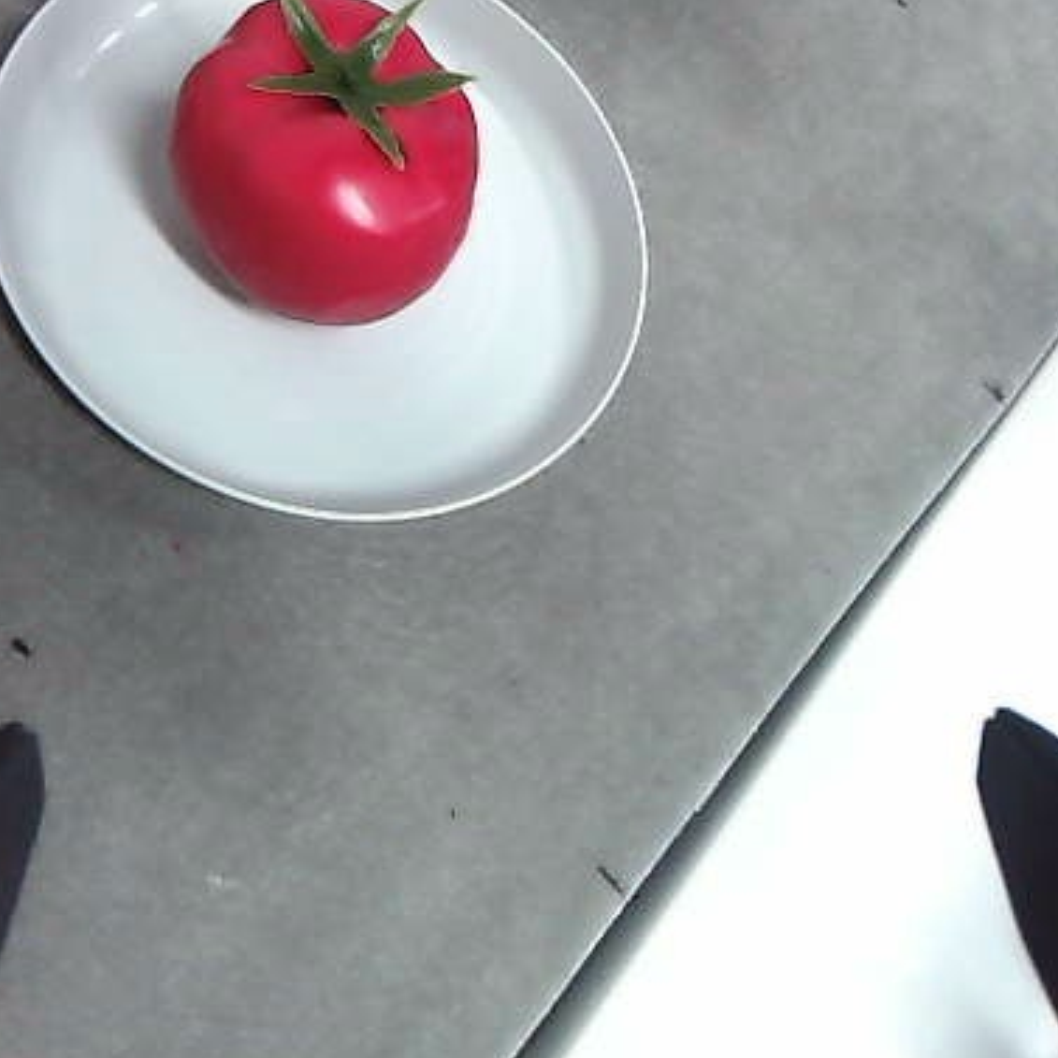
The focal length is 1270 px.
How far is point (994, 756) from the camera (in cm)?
11.8
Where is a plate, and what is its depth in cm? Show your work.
Pixel: (416, 413)
Edge pixels: (3, 64), (620, 373)
Span in pixels = √((620 − 3)² + (373 − 64)²) = 690 px
Actual span ≈ 18.7 cm
Depth = focal length × actual span ÷ span in pixels = 1270 × 18.7 ÷ 690 = 34.4 cm
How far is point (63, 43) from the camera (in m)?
0.349
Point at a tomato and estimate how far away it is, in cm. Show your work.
Pixel: (321, 141)
Edge pixels: (285, 311), (362, 1)
Span in pixels = √((362 − 285)² + (311 − 1)²) = 319 px
Actual span ≈ 8.4 cm
Depth = focal length × actual span ÷ span in pixels = 1270 × 8.4 ÷ 319 = 33.4 cm
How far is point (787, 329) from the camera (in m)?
0.420
